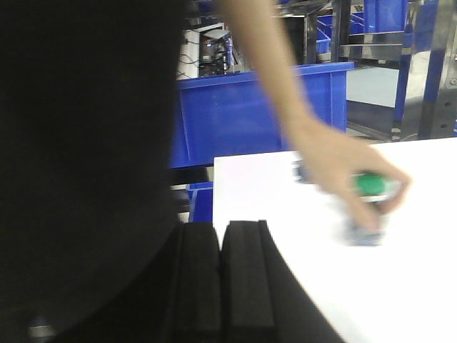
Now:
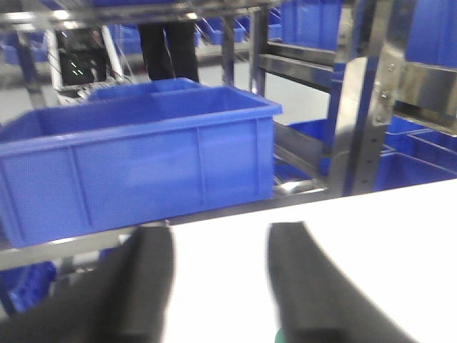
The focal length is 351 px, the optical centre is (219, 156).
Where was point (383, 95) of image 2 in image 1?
[456, 58]
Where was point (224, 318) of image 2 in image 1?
[293, 199]
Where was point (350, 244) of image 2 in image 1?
[410, 167]
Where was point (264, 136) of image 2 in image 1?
[337, 90]
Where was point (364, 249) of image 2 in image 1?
[423, 170]
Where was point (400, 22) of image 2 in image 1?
out of view
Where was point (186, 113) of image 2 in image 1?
hidden
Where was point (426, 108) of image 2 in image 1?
out of view
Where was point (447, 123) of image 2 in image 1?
out of view
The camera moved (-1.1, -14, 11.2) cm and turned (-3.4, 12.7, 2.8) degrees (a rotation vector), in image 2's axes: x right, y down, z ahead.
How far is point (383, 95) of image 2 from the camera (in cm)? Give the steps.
Match in image 1: (456, 58)
Lens distortion: small
With the camera's turn undone = (456, 58) rotated by (3.4, -12.7, -2.8) degrees = (354, 39)
Parallax in y = 39 - 95 = -56 px
Pixels from centre = 39 - 156 = -117 px
Depth = (focal length · move down - pixels from centre · move ahead) / parallax = (351 · (-14) - (-117) · 11.2) / (-56) = (-4914 - (-1310.4)) / (-56) = -3603.6 / (-56) = 64.3 cm
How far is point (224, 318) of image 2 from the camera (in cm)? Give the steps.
Match in image 1: (293, 199)
Lens distortion: small
With the camera's turn undone = (293, 199) rotated by (3.4, -12.7, -2.8) degrees = (215, 176)
Parallax in y = 176 - 318 = -142 px
Pixels from centre = 176 - 156 = 20 px
Depth = (focal length · move down - pixels from centre · move ahead) / parallax = (351 · (-14) - 20 · 11.2) / (-142) = (-4914 - 224) / (-142) = -5138 / (-142) = 36.2 cm
